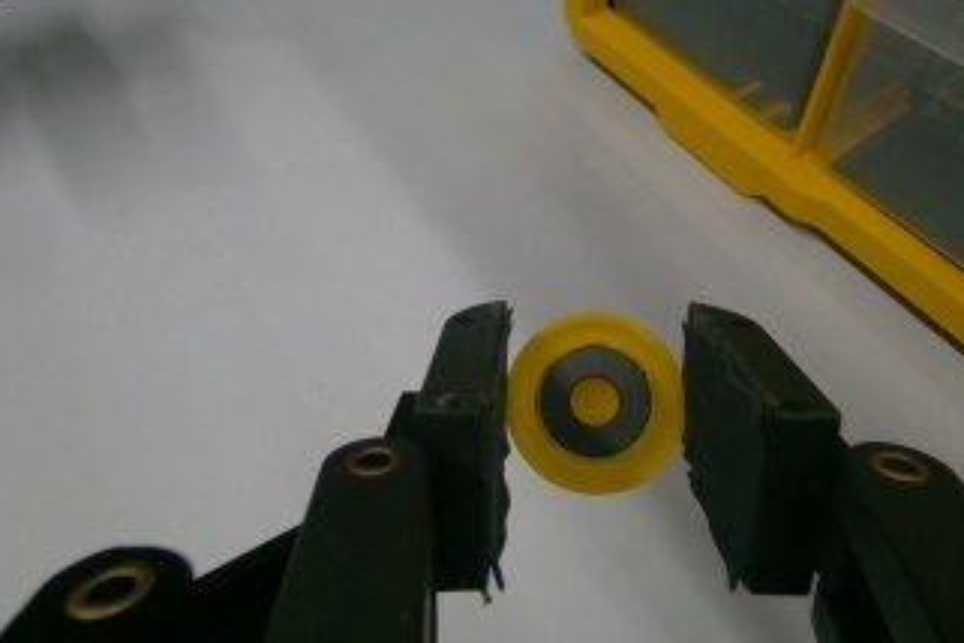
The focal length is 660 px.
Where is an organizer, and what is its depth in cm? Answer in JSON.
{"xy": [899, 88], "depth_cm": 20.0}
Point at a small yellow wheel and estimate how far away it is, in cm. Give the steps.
Position in the image: (596, 374)
Opposite edges: (596, 313), (596, 494)
Apparent size = 494 - 313 = 181 px
Real size ≈ 2.4 cm
Distance from the camera = focal length × real size / apparent size = 660 × 2.4 / 181 = 8.8 cm
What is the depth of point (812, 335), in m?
0.23
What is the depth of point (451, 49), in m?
0.34
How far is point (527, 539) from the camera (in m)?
0.20
